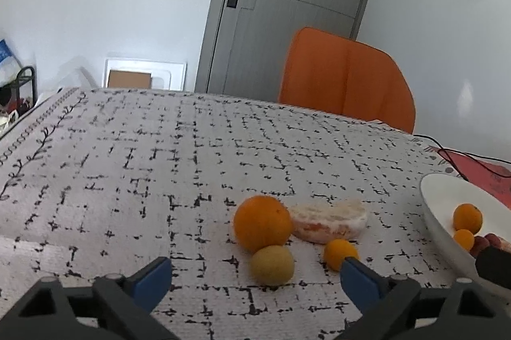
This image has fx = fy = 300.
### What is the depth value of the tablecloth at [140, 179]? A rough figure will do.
24 cm.

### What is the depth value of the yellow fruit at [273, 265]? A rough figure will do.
17 cm.

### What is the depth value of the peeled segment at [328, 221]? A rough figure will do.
23 cm.

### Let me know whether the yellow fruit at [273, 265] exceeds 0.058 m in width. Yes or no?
No.

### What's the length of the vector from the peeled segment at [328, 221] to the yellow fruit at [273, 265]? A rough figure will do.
7 cm.

